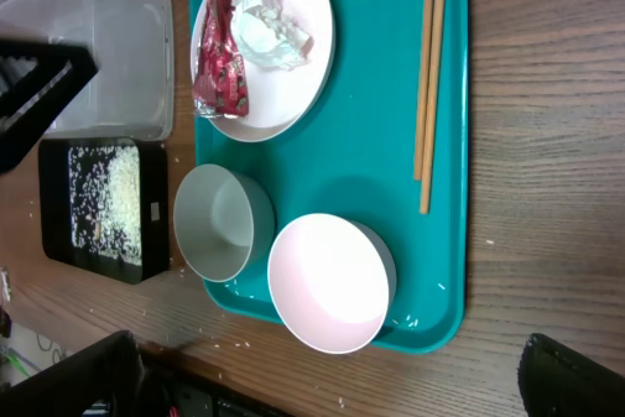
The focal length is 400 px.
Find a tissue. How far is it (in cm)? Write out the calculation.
Location: (270, 40)
Opposite edges: (230, 25), (302, 29)
Size in pixels = √((302 − 230)² + (29 − 25)²) = 72 px
Physical size ≈ 6.6 cm
Distance = focal length × physical size / size in pixels = 400 × 6.6 / 72 = 36.7 cm
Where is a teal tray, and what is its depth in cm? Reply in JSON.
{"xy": [333, 167], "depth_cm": 38.0}
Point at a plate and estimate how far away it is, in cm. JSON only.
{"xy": [284, 90], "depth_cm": 39.9}
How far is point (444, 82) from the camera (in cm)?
31.8
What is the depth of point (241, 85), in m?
0.426
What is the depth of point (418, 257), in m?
0.341
